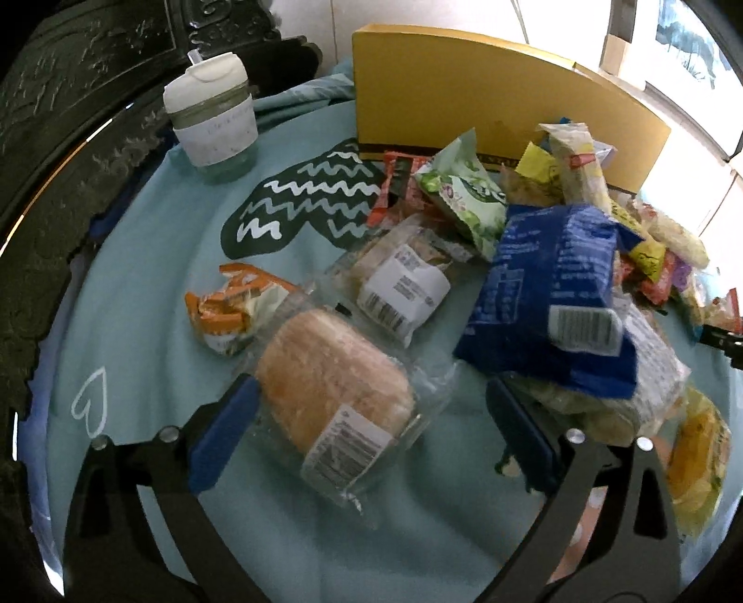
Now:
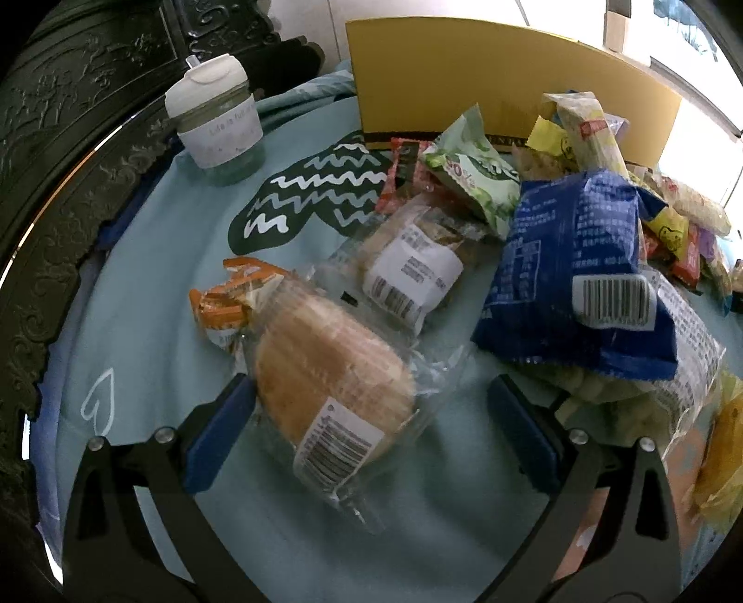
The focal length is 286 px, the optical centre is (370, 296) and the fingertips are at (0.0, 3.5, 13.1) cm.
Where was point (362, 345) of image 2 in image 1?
[373, 359]
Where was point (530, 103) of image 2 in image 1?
[522, 125]
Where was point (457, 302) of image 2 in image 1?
[443, 317]
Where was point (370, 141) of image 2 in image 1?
[364, 151]
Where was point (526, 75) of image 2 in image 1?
[521, 98]
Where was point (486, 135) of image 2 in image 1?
[477, 154]
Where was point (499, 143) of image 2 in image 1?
[489, 162]
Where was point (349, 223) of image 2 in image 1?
[342, 235]
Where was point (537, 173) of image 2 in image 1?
[523, 195]
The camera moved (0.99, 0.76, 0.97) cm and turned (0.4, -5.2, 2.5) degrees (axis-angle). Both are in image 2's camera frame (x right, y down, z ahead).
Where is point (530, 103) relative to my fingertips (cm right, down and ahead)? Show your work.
In image 1: (522, 125)
Lens distortion: too large to triangulate
Estimated depth ~ 16.3 cm
Right of the camera ~ 12.9 cm
Down from the camera ~ -15.5 cm
Offset = (right, down, depth) - fingertips = (12.9, -15.5, 16.3) - (0.0, 3.5, 13.1) = (12.9, -19.0, 3.2) cm
Between the fingers? no
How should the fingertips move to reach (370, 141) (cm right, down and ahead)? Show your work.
In image 1: (364, 151)
Lens distortion: too large to triangulate
Estimated depth ~ 22.2 cm
Right of the camera ~ 0.0 cm
Down from the camera ~ -13.4 cm
Offset = (right, down, depth) - fingertips = (0.0, -13.4, 22.2) - (0.0, 3.5, 13.1) = (0.0, -16.9, 9.1) cm
Between the fingers? no
